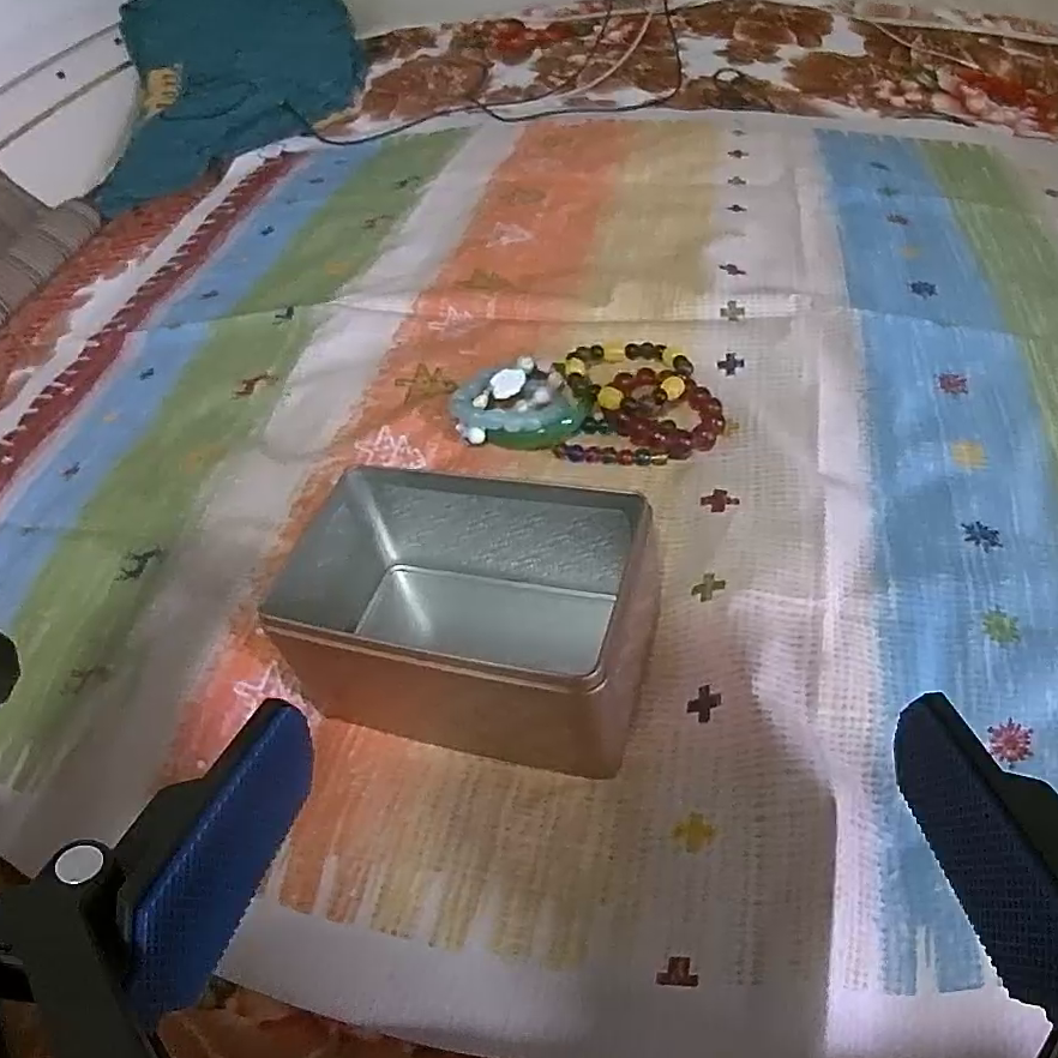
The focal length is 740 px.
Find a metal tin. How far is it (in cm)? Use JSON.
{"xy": [481, 615], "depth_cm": 33.8}
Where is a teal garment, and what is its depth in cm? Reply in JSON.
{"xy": [260, 53], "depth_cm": 88.0}
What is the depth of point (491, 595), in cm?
34.6
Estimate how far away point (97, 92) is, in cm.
85.8
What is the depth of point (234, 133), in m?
0.830
